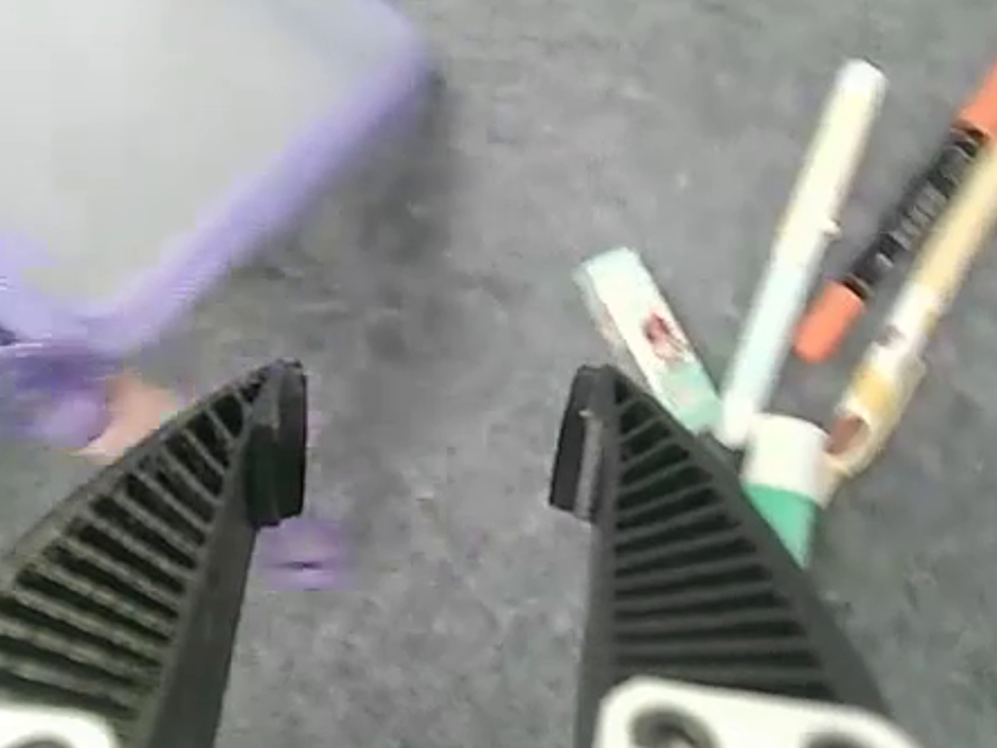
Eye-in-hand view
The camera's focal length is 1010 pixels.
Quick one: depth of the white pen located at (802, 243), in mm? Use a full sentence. Measured from the camera, the white pen located at (802, 243) is 331 millimeters away.
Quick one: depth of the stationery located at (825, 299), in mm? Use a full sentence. Measured from the camera, the stationery located at (825, 299) is 328 millimeters away.
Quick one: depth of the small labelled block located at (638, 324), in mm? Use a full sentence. Measured from the camera, the small labelled block located at (638, 324) is 317 millimeters away.
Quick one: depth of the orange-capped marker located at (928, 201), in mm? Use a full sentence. Measured from the camera, the orange-capped marker located at (928, 201) is 342 millimeters away.
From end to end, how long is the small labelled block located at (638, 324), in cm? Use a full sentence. The real-world length of the small labelled block located at (638, 324) comes to approximately 6.3 centimeters.
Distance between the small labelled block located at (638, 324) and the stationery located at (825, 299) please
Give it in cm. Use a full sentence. From the small labelled block located at (638, 324) to the stationery located at (825, 299) it is 6.4 centimeters.
